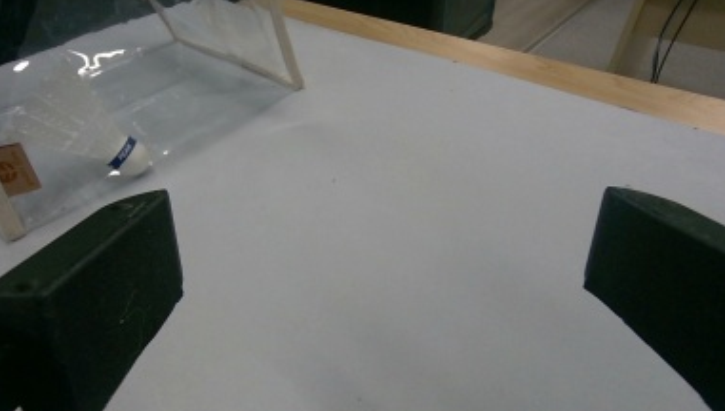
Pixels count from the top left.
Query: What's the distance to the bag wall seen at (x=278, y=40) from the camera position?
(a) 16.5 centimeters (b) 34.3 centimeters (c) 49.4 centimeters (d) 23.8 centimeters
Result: b
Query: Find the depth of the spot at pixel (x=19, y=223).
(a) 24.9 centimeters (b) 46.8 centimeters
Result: a
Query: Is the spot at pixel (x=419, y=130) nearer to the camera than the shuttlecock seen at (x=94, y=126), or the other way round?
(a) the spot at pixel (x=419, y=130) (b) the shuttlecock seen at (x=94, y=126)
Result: b
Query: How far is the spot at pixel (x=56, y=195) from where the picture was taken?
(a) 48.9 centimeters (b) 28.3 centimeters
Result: b
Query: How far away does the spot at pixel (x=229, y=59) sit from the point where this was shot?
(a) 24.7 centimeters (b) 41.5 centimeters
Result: b
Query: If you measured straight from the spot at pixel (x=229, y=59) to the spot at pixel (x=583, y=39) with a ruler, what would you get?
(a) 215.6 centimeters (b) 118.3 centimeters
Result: a
